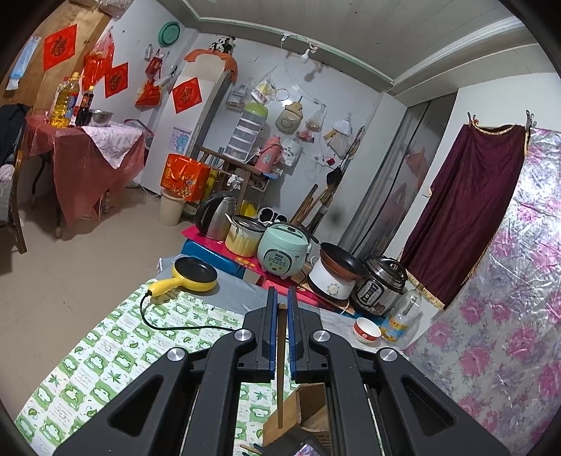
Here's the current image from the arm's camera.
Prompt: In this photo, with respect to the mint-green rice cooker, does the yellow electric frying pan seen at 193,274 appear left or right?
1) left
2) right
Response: 1)

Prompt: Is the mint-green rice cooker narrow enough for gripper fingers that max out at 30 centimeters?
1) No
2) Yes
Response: 2)

